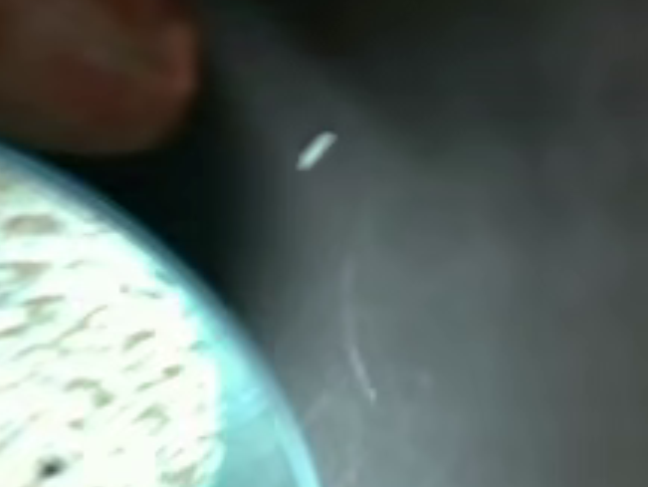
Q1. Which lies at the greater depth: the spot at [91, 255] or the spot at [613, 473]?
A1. spot at [613, 473]

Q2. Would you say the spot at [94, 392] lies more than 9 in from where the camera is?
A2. no

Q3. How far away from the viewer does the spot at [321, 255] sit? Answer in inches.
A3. 5.9

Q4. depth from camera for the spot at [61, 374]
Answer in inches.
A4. 5.6

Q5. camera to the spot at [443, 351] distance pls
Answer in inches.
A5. 6.2

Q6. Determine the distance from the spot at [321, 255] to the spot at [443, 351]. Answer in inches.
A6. 1.0

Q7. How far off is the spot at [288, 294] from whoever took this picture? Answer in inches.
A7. 6.0

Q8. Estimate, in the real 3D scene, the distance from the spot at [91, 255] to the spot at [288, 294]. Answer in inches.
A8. 1.3

